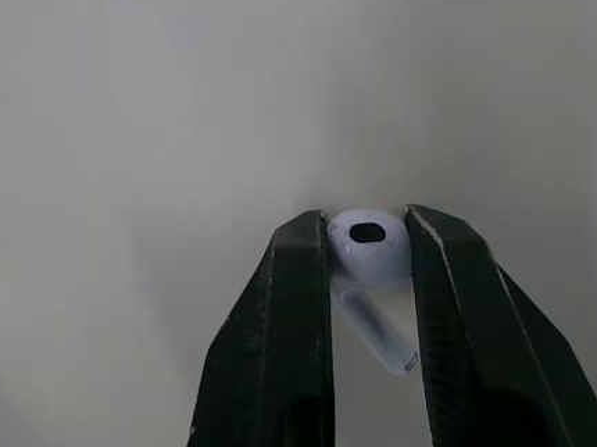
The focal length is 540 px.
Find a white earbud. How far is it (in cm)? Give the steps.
Position in the image: (368, 239)
Edge pixels: (367, 209), (375, 355)
Size in pixels = √((375 - 367)² + (355 - 209)²) = 146 px
Actual size ≈ 2.7 cm
Distance = focal length · actual size / size in pixels = 540 · 2.7 / 146 = 10.0 cm
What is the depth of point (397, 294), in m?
0.10
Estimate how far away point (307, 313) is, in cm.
6.9
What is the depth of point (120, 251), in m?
0.11
